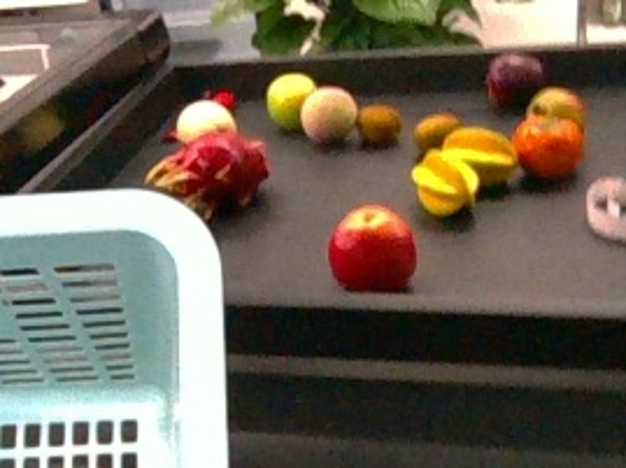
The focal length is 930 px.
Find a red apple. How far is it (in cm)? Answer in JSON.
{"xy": [375, 254], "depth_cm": 95.1}
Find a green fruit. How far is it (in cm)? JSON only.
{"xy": [292, 87], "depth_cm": 136.8}
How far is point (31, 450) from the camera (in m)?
0.520
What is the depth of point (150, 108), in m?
1.421
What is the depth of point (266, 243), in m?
1.093
